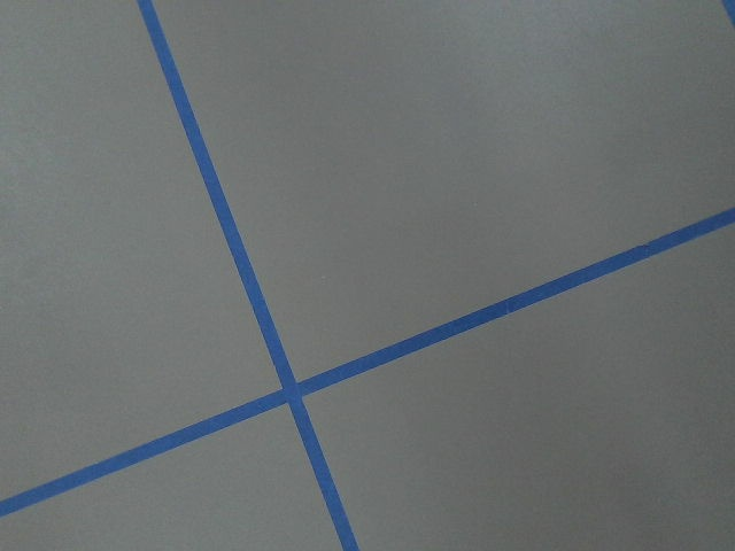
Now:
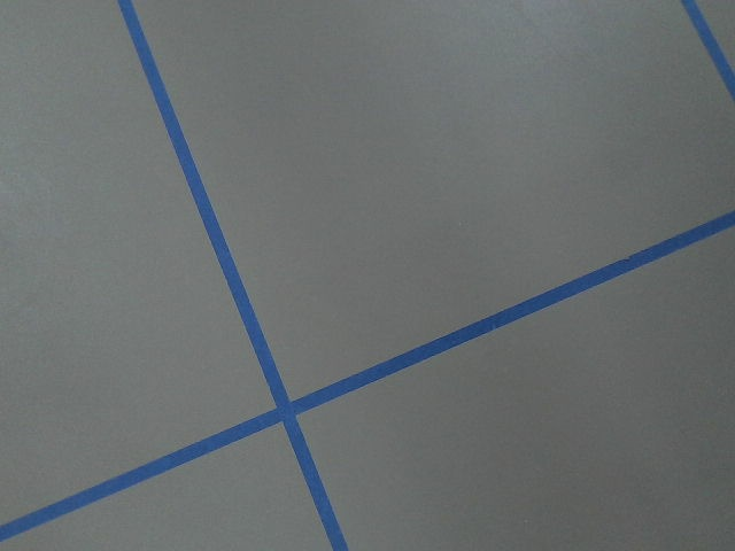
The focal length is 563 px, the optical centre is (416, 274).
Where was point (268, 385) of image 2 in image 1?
[274, 365]
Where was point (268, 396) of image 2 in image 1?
[274, 377]
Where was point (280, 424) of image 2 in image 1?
[286, 405]
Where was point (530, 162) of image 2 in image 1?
[549, 141]
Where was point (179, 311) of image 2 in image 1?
[183, 287]
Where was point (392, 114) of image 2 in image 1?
[407, 88]
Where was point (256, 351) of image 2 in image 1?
[262, 330]
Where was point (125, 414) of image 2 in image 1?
[126, 392]
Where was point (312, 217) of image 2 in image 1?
[323, 193]
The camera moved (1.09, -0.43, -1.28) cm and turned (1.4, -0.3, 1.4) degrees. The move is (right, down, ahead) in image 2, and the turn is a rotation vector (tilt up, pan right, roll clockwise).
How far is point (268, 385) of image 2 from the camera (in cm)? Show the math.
Match in image 1: (274, 365)
Lens distortion: small
With the camera's turn undone = (274, 365) rotated by (-1.4, 0.3, -1.4) degrees = (279, 382)
Shift in x = 279 − 268 = 11 px
Pixels from centre = 279 − 416 = -137 px
Depth = (focal length × move right − pixels from centre × move ahead) / shift = (563 × 1.09 − (-137) × (-1.28)) / 11 = (613.67 − 175.36) / 11 = 438.31 / 11 = 39.8 cm
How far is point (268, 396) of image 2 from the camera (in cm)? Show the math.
Match in image 1: (274, 377)
Lens distortion: small
With the camera's turn undone = (274, 377) rotated by (-1.4, 0.3, -1.4) degrees = (279, 395)
Shift in x = 279 − 268 = 11 px
Pixels from centre = 279 − 416 = -137 px
Depth = (focal length × move right − pixels from centre × move ahead) / shift = (563 × 1.09 − (-137) × (-1.28)) / 11 = (613.67 − 175.36) / 11 = 438.31 / 11 = 39.8 cm
